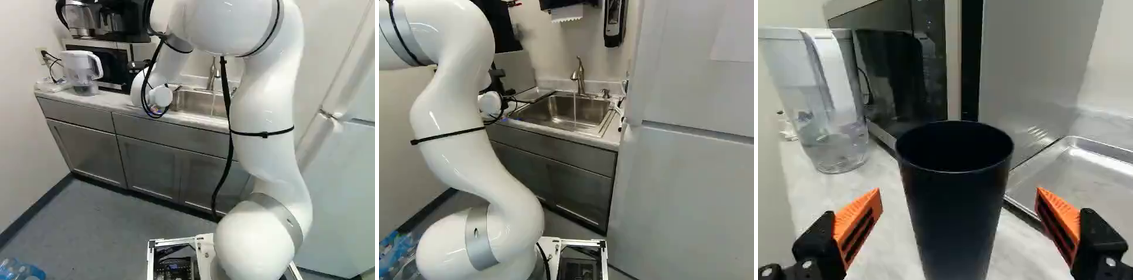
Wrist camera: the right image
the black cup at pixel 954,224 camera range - 128 mm.
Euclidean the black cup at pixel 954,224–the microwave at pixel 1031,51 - 246 mm.
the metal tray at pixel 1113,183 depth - 335 mm.
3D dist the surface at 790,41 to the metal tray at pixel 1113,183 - 568 mm.
